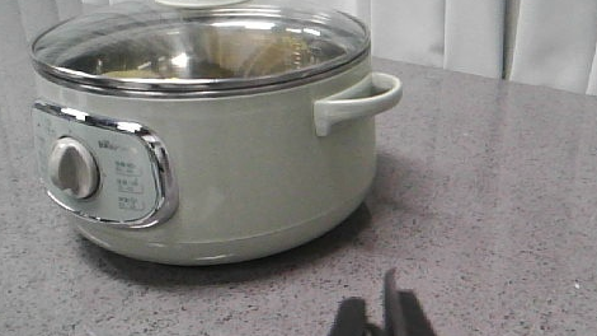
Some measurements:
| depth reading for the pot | 36.6 centimetres |
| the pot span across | 24.7 centimetres |
